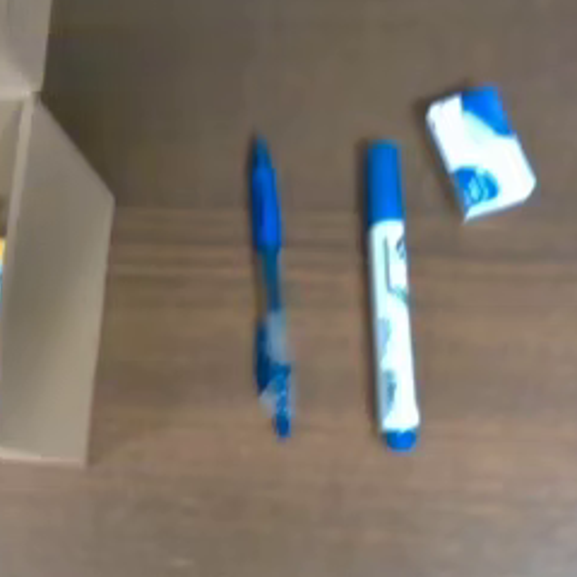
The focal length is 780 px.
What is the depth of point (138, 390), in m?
0.373
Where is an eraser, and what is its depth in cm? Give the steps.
Location: (482, 152)
Edge pixels: (457, 93), (504, 211)
Size in pixels = √((504 − 457)² + (211 − 93)²) = 127 px
Real size ≈ 5.9 cm
Depth = focal length × real size / size in pixels = 780 × 5.9 / 127 = 36.2 cm
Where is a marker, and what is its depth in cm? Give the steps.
Location: (390, 294)
Edge pixels: (379, 140), (399, 449)
Size in pixels = √((399 − 379)² + (449 − 140)²) = 310 px
Real size ≈ 14.2 cm
Depth = focal length × real size / size in pixels = 780 × 14.2 / 310 = 35.7 cm
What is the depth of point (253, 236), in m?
0.375
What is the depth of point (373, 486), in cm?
34.8
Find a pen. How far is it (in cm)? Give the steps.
Location: (270, 282)
Edge pixels: (255, 138), (278, 435)
Size in pixels = √((278 − 255)² + (435 − 138)²) = 298 px
Real size ≈ 14.4 cm
Depth = focal length × real size / size in pixels = 780 × 14.4 / 298 = 37.7 cm
